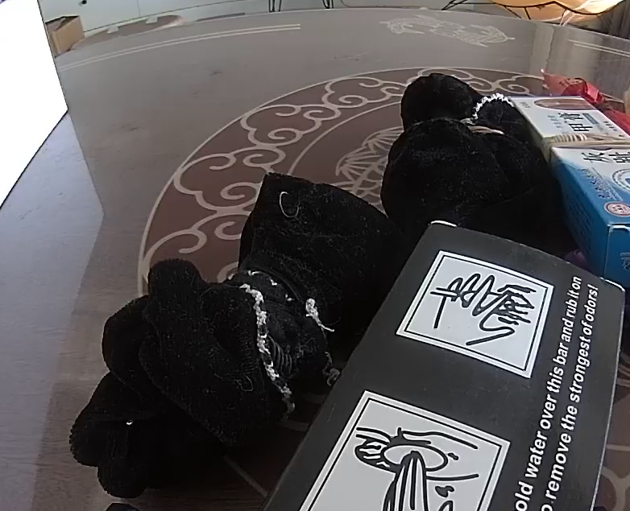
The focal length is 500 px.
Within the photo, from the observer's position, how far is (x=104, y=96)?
0.35 meters

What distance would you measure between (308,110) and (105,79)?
0.22m

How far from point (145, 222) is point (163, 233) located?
1.5cm

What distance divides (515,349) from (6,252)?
220 millimetres

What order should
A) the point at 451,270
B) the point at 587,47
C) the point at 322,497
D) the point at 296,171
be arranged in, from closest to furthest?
the point at 322,497 → the point at 451,270 → the point at 296,171 → the point at 587,47

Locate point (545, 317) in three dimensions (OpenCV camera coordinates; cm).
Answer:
(5.2, 1.2, 10.4)

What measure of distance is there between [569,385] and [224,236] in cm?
13.9

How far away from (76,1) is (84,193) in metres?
2.85

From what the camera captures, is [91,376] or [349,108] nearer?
[91,376]

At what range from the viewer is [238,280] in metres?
0.12

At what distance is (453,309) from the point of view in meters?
0.11

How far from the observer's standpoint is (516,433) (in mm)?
84

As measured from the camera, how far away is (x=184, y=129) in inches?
10.93

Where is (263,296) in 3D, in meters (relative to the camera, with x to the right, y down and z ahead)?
(-0.012, 0.009, 0.111)

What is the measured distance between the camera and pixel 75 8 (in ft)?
7.77

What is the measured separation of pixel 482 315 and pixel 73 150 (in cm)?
26.5

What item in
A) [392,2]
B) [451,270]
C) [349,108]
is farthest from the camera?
[392,2]

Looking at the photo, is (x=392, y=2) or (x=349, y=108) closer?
(x=349, y=108)

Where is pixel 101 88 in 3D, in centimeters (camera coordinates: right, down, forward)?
(-17.1, -14.3, 36.5)

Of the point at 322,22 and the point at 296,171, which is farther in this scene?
the point at 322,22

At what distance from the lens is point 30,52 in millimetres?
263

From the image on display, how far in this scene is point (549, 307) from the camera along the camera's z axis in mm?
106

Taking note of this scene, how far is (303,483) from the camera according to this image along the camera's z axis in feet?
0.26
